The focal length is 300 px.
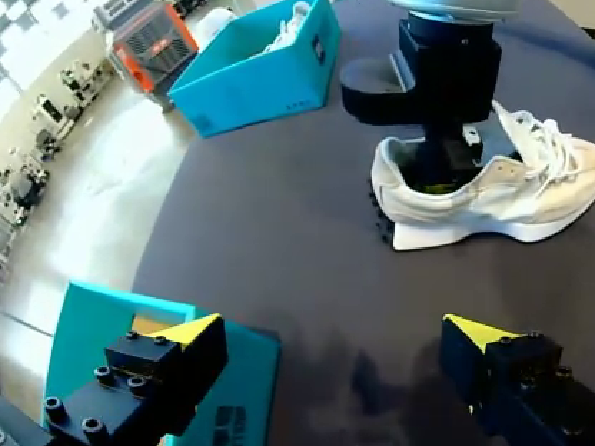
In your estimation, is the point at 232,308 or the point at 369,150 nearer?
the point at 232,308

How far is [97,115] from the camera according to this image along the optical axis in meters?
5.175

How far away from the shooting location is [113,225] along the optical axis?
234.5cm

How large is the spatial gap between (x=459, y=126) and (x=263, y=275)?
11.58 inches

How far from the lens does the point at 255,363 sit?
286mm

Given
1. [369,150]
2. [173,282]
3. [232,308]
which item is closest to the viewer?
[232,308]

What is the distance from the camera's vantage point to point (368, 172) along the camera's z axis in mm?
407

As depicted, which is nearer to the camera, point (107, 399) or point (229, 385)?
point (107, 399)

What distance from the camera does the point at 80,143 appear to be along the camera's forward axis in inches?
186.31

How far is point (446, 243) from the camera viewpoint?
0.989 ft

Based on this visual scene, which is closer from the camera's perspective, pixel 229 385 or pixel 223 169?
pixel 229 385

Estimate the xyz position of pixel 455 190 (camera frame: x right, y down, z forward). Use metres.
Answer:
(0.147, -0.029, 0.254)

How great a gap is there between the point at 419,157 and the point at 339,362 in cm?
22.5

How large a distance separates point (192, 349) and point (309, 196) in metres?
0.354

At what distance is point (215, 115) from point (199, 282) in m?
0.347

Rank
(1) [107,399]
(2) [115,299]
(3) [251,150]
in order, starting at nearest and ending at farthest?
(1) [107,399] < (2) [115,299] < (3) [251,150]

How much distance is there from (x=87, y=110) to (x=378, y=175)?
8528 millimetres

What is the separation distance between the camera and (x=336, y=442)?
24.8 centimetres

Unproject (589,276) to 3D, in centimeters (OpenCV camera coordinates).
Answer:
(30.6, 6.5, 20.5)

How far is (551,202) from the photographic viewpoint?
0.725ft

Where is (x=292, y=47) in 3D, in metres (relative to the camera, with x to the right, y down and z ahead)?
(-0.015, -0.281, 0.430)

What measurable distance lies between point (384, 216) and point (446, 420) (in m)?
0.246

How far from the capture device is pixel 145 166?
102.81 inches
